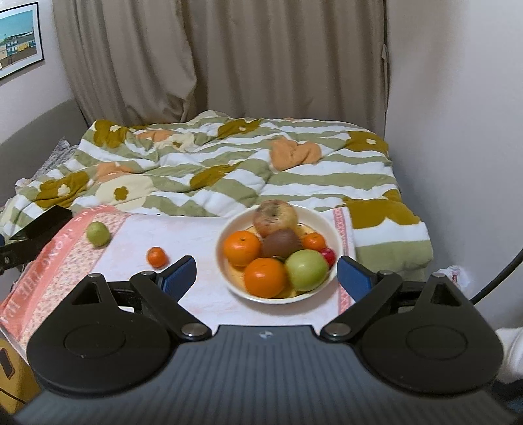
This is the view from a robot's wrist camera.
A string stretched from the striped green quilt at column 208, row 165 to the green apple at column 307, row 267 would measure 794 millimetres.
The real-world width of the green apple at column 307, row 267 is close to 52 millimetres.
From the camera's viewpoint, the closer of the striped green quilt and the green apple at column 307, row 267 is the green apple.
